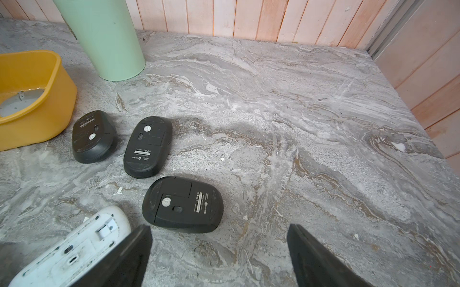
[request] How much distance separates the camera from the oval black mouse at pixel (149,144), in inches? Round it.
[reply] About 9 inches.
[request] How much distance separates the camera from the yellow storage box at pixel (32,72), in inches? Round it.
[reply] About 12 inches.
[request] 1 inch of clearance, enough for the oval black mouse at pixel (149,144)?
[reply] No.
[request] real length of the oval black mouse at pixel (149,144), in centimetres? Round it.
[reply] About 9 centimetres.
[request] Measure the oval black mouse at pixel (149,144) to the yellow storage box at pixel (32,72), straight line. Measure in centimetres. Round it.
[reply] About 29 centimetres.
